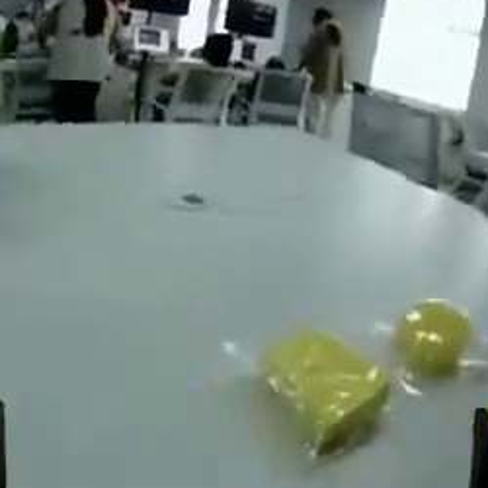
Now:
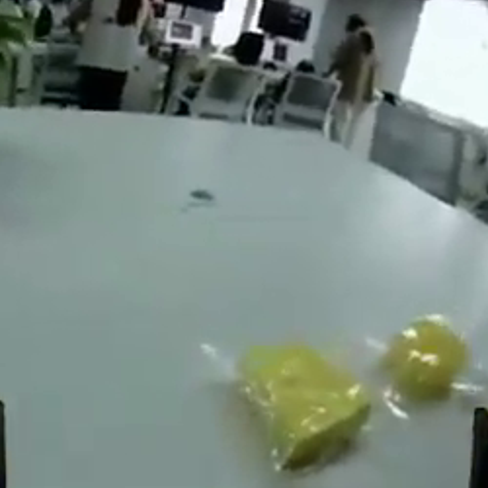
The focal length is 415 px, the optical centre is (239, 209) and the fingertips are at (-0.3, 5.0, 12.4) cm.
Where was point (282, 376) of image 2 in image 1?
[305, 365]
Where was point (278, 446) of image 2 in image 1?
[307, 433]
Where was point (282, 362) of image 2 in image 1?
[302, 351]
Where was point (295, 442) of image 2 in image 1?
[324, 428]
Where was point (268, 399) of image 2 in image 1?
[294, 389]
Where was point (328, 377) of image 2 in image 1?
[348, 362]
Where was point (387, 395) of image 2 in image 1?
[401, 375]
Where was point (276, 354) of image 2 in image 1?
[294, 345]
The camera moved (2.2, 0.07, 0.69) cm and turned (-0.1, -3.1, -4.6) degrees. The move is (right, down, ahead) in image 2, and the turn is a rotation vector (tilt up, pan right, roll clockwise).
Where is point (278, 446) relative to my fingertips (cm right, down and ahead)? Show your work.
Same point in image 1: (307, 433)
Lens distortion: large, but it has little effect on this depth
Without the rotation = (307, 433) rotated by (0.1, 3.1, 4.6) degrees = (312, 440)
Parallax in x = 312 - 278 = 34 px
Pixels from centre = 312 - 239 = 73 px
Depth = (focal length * move right - pixels from centre * move ahead) / parallax = (415 * 2.2 - 73 * 0.69) / 34 = (913 - 50.37) / 34 = 862.63 / 34 = 25.4 cm
Right of the camera ~ 2.7 cm
Down from the camera ~ 16.5 cm
Offset = (right, down, depth) - fingertips = (2.7, 16.5, 25.4) - (-0.3, 5.0, 12.4) = (3.0, 11.5, 13.0) cm
Between the fingers? no
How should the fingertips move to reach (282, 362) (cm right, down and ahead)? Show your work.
Same point in image 1: (302, 351)
Lens distortion: small
Without the rotation = (302, 351) rotated by (0.1, 3.1, 4.6) degrees = (313, 357)
Parallax in x = 313 - 282 = 31 px
Pixels from centre = 313 - 239 = 74 px
Depth = (focal length * move right - pixels from centre * move ahead) / parallax = (415 * 2.2 - 74 * 0.69) / 31 = (913 - 51.06) / 31 = 861.94 / 31 = 27.8 cm
Right of the camera ~ 3.0 cm
Down from the camera ~ 10.8 cm
Offset = (right, down, depth) - fingertips = (3.0, 10.8, 27.8) - (-0.3, 5.0, 12.4) = (3.3, 5.8, 15.4) cm
Between the fingers? no
